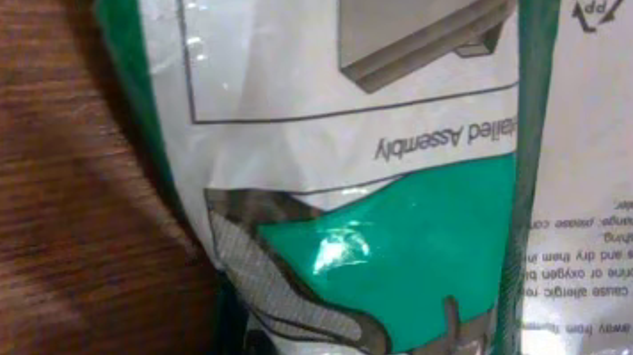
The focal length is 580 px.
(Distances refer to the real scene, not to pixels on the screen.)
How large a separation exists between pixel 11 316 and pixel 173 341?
2.6 centimetres

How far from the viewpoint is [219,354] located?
8.5 centimetres

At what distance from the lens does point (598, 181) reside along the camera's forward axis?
0.382 ft

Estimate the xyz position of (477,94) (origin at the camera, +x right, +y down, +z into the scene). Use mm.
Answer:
(20, -10, 75)

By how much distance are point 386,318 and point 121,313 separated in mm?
40

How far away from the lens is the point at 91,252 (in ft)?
0.268

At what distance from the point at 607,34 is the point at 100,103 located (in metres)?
0.090

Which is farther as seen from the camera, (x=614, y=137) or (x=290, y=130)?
(x=614, y=137)

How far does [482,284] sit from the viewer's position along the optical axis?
8.6 centimetres

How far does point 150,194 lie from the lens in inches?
3.34

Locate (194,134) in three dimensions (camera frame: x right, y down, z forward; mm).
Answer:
(-15, -5, 69)

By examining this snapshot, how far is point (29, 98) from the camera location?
0.072 metres

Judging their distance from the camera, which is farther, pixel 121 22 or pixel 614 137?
pixel 614 137

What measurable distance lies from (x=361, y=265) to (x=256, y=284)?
0.014 m

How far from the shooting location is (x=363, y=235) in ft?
0.252

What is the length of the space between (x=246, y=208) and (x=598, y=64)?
0.246 ft

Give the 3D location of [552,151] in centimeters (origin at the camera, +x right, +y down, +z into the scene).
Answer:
(4.3, -0.5, 11.2)

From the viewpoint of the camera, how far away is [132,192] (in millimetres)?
83

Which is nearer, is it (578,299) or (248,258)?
(248,258)

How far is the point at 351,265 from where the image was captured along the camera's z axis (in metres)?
0.078
